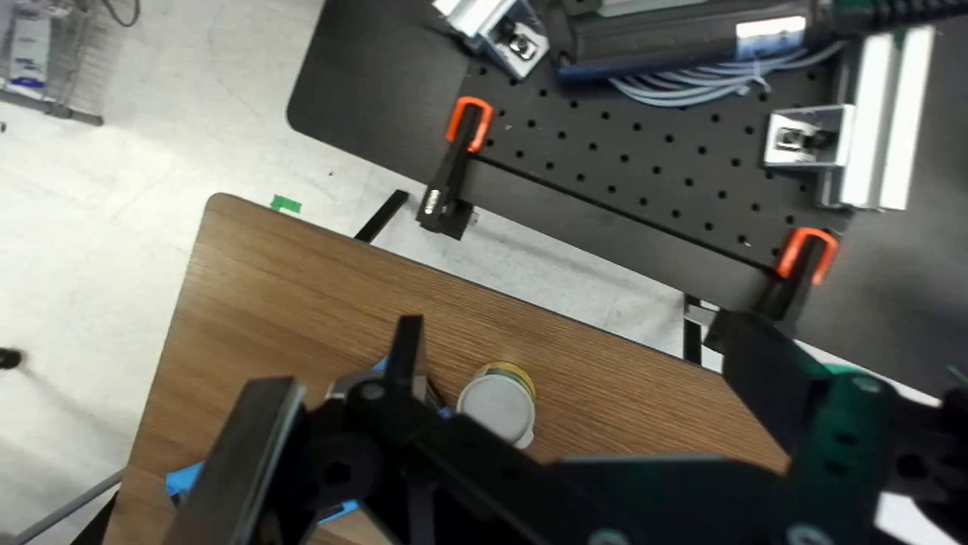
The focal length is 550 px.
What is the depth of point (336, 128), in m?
0.484
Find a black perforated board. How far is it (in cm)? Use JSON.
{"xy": [660, 163], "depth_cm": 42.4}
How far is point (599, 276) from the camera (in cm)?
125.2
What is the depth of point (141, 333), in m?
1.427
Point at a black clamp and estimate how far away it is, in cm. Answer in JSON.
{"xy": [445, 213], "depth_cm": 43.4}
